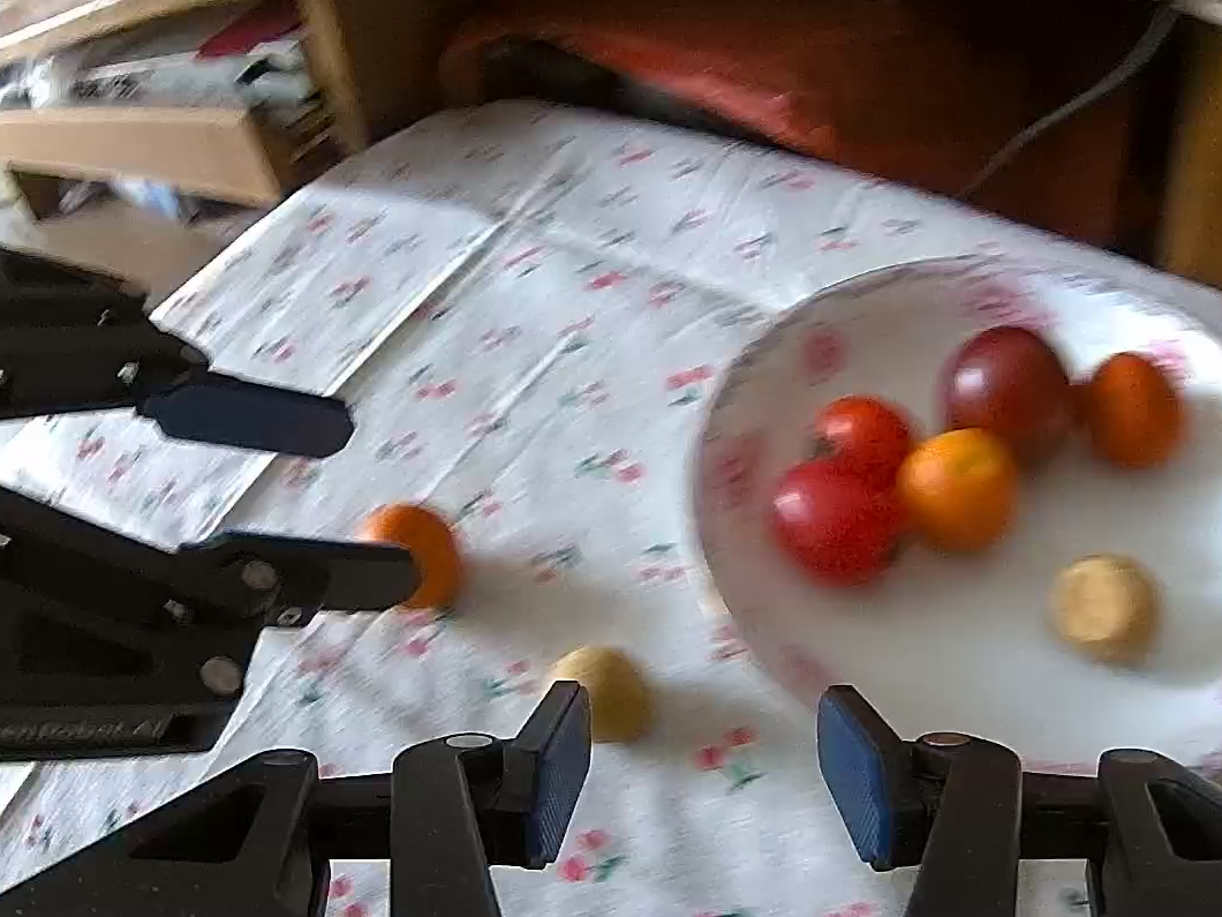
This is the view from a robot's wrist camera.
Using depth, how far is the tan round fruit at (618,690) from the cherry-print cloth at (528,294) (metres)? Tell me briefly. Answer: It's about 0.177 meters.
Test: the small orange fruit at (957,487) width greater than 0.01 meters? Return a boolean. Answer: true
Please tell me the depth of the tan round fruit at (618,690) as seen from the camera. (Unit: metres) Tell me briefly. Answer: The depth is 0.199 meters.
